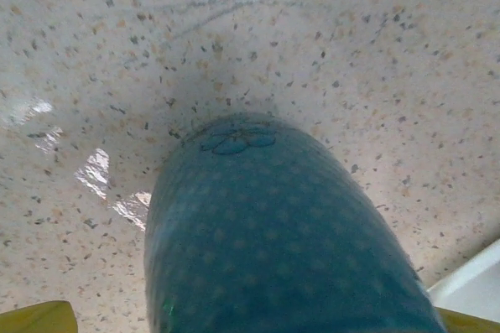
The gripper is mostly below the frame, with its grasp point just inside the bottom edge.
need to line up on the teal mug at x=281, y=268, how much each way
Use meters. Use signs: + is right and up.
(+0.008, +0.035)

